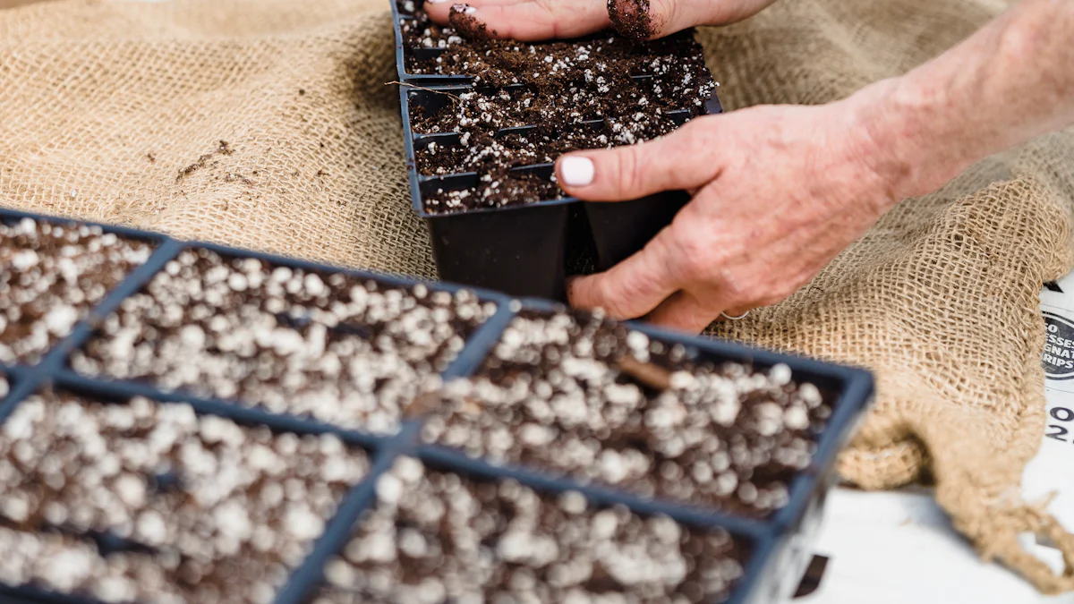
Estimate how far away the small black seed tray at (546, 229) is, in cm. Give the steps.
Opposite edges: (406, 142), (688, 199)
True span: about 10.9 cm
Apparent span = sqrt((688 - 406)^2 + (199 - 142)^2) = 288 px
Focal length: about 3140 px
Depth = focal length * true span / apparent span = 3140 * 10.9 / 288 = 118.8 cm
